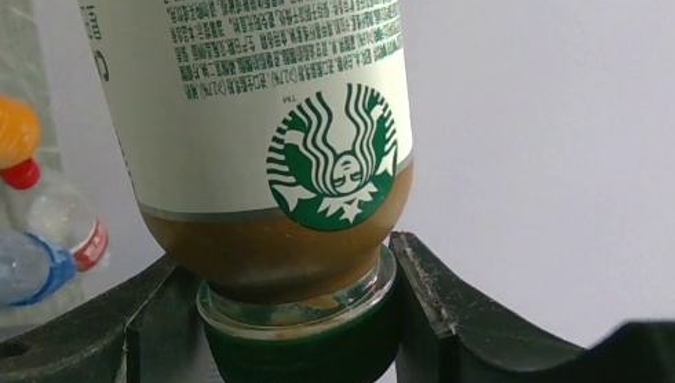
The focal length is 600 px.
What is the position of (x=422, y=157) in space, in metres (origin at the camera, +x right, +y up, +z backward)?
(0.103, 0.042, -0.728)

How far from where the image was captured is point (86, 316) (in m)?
0.09

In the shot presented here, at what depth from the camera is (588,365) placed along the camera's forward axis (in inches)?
1.63

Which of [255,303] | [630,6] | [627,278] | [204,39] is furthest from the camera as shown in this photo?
[627,278]

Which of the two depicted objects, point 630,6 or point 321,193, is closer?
point 321,193

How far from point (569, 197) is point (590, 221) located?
4.2 cm

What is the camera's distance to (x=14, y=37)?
602 mm

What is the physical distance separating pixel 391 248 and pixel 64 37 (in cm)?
65.8

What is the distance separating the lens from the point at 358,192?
9.5 cm

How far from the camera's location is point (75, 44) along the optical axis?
0.67 meters

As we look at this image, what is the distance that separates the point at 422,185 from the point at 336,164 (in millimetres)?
654

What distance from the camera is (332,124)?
90 millimetres

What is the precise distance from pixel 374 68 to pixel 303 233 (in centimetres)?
2.8

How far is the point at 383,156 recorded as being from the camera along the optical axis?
0.10m

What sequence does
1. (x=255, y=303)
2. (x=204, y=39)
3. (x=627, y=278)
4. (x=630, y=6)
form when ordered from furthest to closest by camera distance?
(x=627, y=278) > (x=630, y=6) > (x=255, y=303) > (x=204, y=39)

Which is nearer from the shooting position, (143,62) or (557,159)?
(143,62)

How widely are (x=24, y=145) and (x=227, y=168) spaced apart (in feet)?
1.56

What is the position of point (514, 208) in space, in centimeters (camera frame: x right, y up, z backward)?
(22.1, -2.1, -74.9)

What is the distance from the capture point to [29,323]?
616 mm

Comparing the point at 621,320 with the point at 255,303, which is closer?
the point at 255,303

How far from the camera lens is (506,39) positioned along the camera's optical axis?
69.3 centimetres

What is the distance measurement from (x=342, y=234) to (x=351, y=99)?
0.02 metres

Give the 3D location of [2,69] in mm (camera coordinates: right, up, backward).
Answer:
(-328, 119, -573)
